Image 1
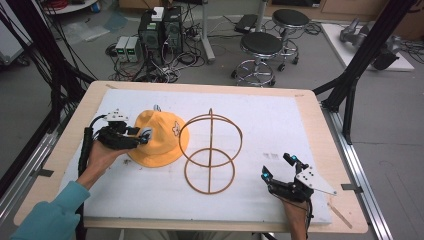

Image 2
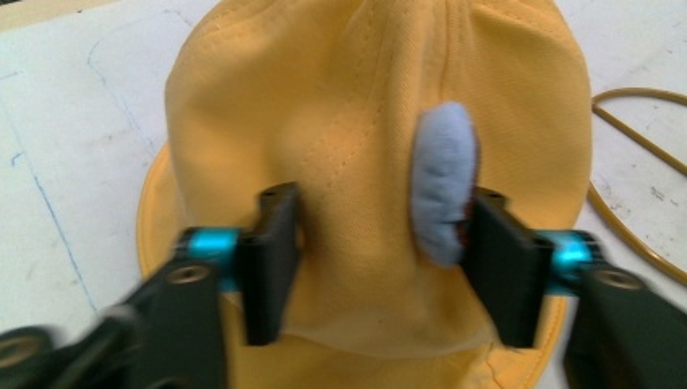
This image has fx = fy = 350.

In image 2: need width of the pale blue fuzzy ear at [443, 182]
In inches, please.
Approximately 0.6 in.
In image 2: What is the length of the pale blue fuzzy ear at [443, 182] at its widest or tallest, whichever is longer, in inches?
Somewhere around 1.5 in.
